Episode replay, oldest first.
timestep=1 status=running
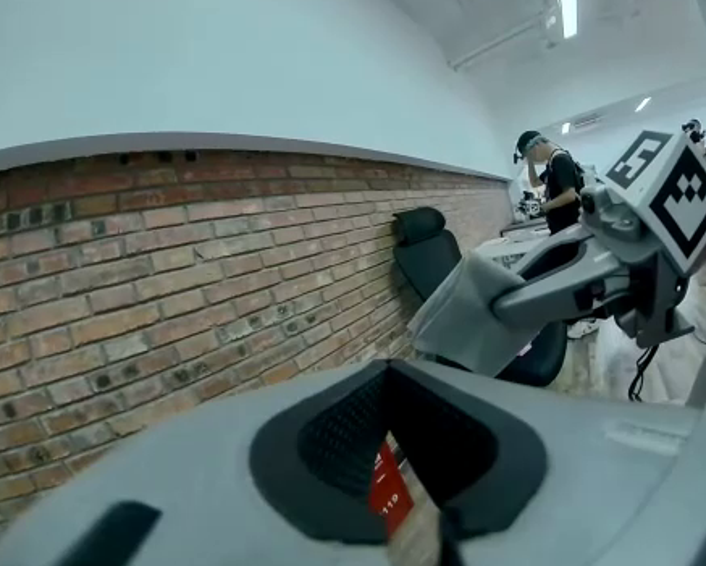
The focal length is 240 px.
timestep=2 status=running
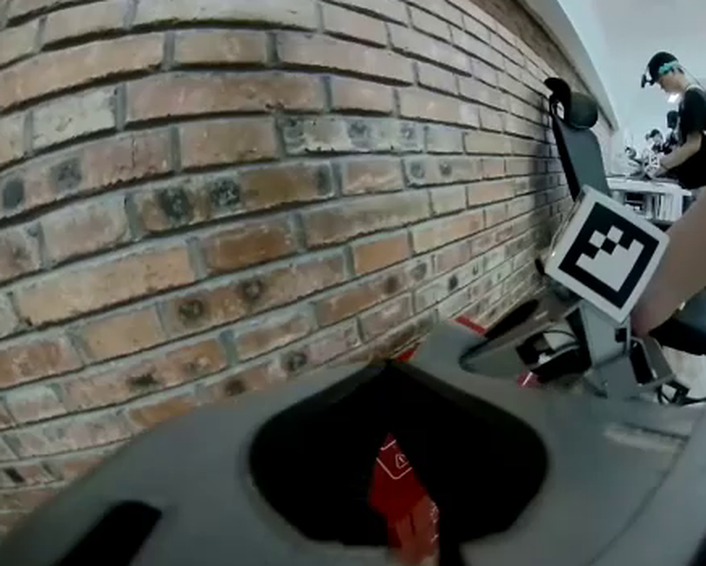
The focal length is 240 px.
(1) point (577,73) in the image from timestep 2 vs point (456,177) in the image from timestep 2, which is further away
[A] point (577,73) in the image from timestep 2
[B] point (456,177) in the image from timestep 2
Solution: [A]
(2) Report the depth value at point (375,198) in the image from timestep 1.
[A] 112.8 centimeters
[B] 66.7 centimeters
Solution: [A]
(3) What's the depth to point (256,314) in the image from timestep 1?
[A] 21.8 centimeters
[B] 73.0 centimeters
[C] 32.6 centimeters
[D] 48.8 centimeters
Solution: [B]
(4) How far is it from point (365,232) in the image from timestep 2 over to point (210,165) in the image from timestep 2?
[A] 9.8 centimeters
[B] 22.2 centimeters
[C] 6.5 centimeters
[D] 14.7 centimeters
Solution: [B]
